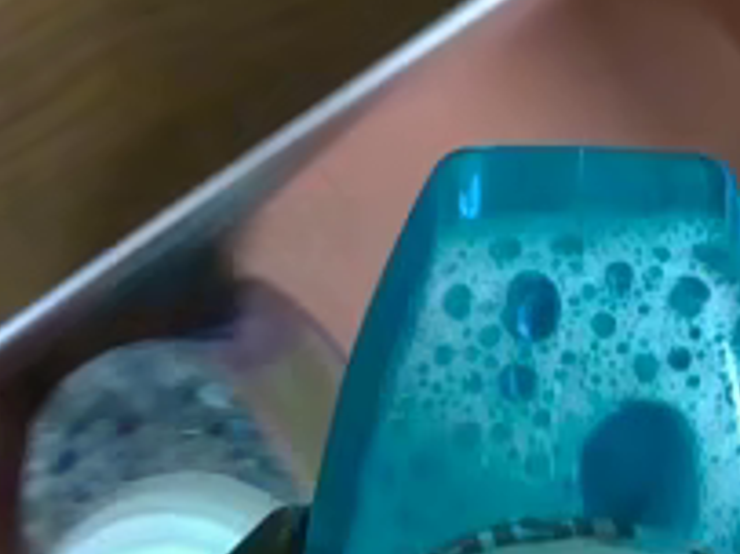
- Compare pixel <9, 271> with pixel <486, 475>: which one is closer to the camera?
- Pixel <486, 475>
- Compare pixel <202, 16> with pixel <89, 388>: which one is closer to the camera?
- Pixel <89, 388>
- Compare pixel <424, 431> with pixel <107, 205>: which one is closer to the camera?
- Pixel <424, 431>
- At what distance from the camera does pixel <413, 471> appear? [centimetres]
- 7.8 centimetres
